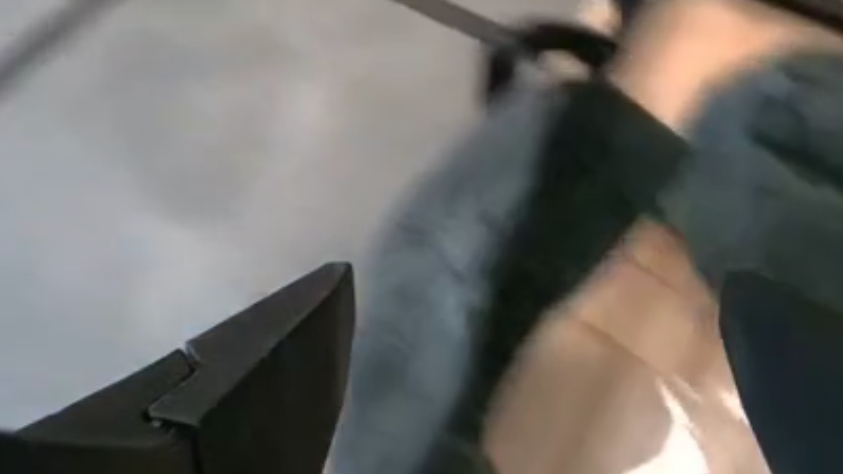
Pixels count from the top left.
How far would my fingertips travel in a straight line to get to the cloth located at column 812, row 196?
approx 30.8 cm

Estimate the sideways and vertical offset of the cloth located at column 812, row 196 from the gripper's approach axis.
right by 16.4 cm, down by 7.7 cm

